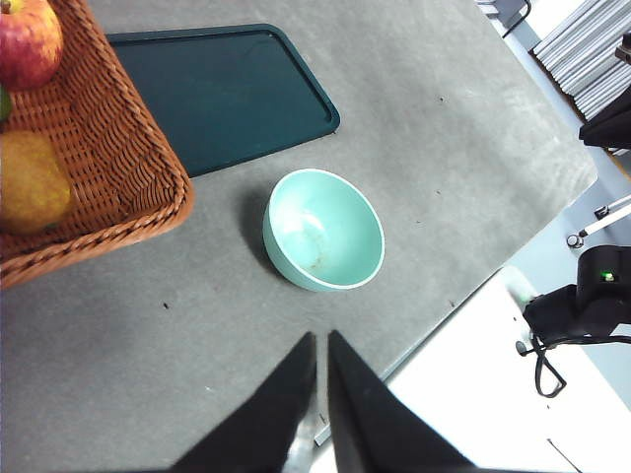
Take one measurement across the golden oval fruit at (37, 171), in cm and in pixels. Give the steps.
True size ~ 6.7 cm
Edges: (37, 133), (37, 232)
Apparent size = 232 - 133 = 99 px
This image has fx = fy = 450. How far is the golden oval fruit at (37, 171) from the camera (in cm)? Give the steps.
Distance from the camera = focal length * true size / apparent size = 450 * 6.7 / 99 = 30.5 cm
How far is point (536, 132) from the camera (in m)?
0.850
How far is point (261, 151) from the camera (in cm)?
46.6
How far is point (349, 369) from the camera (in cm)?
9.8
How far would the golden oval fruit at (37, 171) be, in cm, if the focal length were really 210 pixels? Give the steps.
Distance from the camera = focal length * true size / apparent size = 210 * 6.7 / 99 = 14.2 cm
